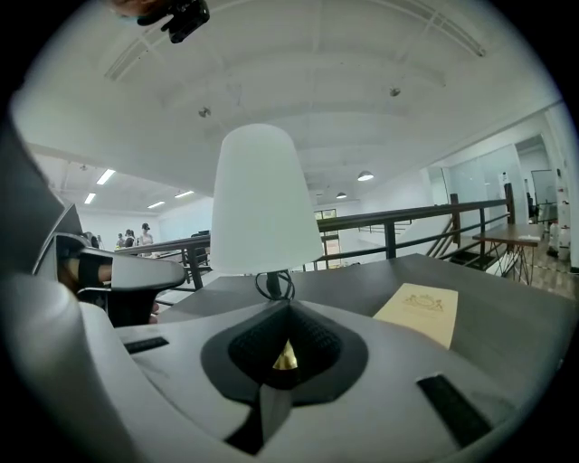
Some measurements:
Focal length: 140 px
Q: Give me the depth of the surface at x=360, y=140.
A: approx. 137.6 inches
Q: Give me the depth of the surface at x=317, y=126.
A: approx. 115.0 inches
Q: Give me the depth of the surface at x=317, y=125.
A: approx. 113.6 inches
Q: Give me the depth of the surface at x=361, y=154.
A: approx. 167.2 inches
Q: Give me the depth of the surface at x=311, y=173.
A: approx. 211.3 inches
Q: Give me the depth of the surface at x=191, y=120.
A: approx. 77.2 inches
